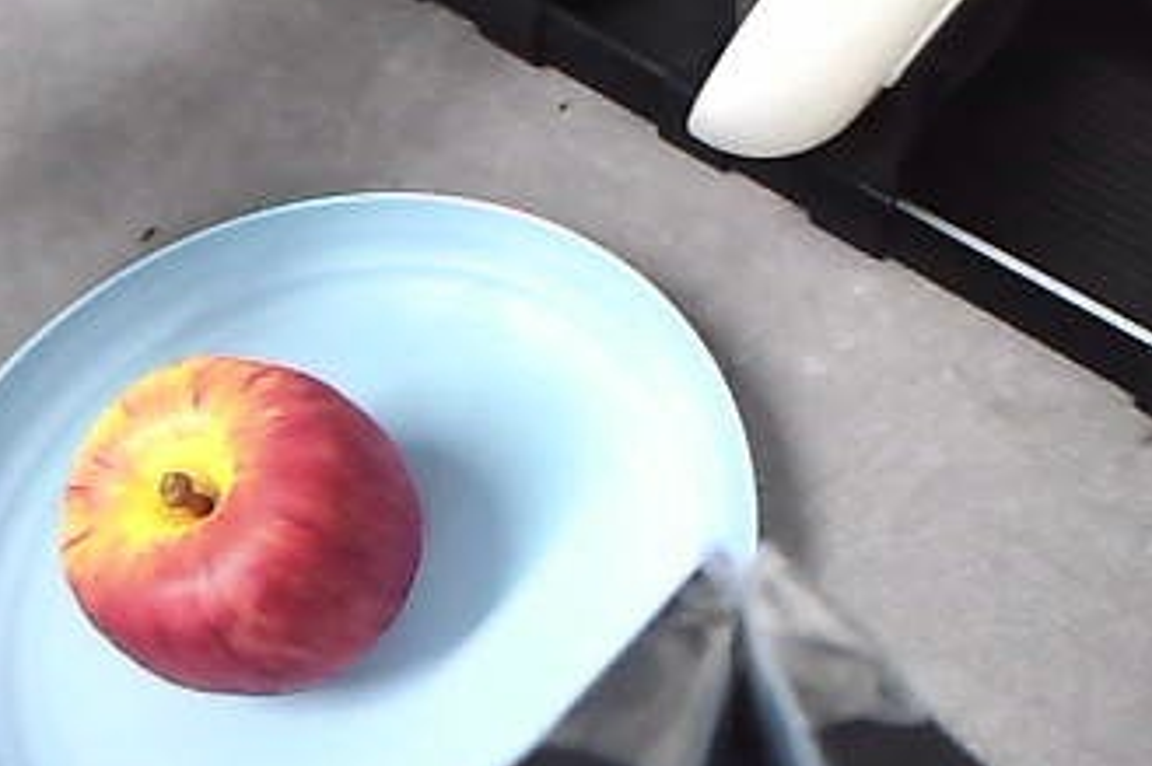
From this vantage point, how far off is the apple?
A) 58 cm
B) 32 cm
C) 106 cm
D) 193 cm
B
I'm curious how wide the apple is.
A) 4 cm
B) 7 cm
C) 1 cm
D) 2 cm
B
